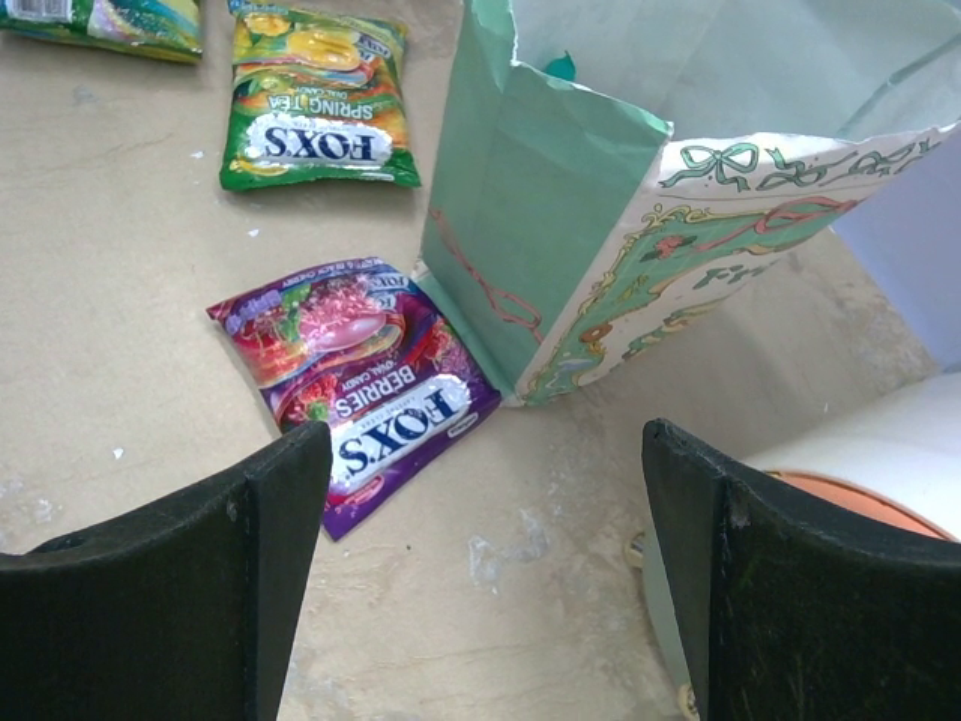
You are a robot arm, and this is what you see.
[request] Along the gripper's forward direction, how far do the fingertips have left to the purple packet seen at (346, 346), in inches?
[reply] About 6.0 inches along the axis.
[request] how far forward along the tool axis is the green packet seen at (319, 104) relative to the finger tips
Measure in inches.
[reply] 12.8 inches or so.
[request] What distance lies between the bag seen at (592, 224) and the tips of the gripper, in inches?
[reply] 4.1 inches in a straight line.
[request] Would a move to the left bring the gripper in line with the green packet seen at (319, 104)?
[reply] yes
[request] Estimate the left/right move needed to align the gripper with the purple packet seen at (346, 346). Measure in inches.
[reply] Around 3.4 inches to the left.
